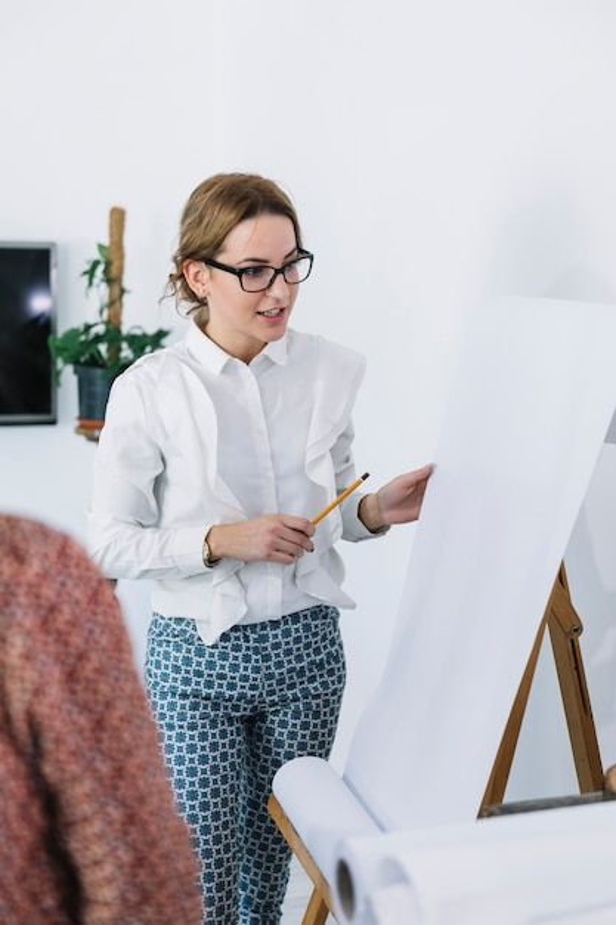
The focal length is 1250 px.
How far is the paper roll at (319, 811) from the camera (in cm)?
143.1
